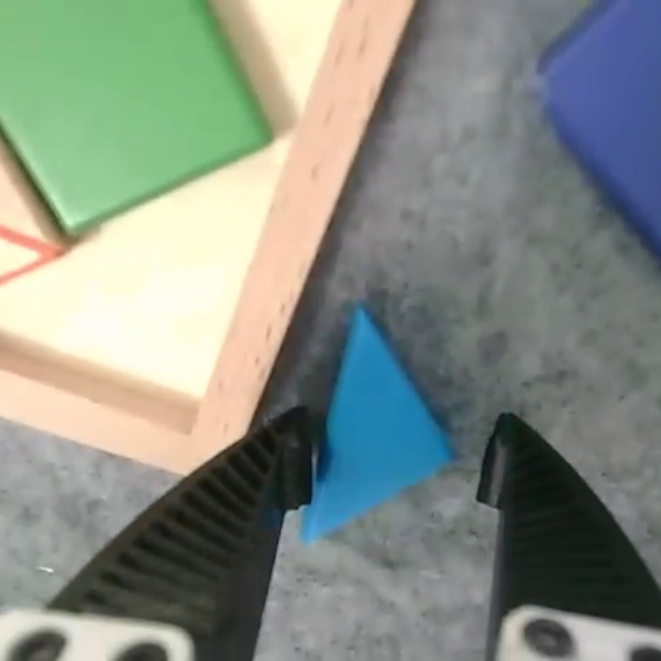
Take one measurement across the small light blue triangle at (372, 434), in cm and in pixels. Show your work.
True size ≈ 2.4 cm
Endpoints: (326, 422), (450, 454)
Size in the image = sqrt((450 - 326)^2 + (454 - 422)^2) = 128 px
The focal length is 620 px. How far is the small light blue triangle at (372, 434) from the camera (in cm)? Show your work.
Depth = focal length * true size / size in the image = 620 * 2.4 / 128 = 11.6 cm
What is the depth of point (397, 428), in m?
0.114
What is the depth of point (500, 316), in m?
0.114
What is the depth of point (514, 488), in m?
0.101
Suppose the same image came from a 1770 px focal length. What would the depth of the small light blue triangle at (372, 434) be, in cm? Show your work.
Depth = focal length * true size / size in the image = 1770 * 2.4 / 128 = 33.2 cm
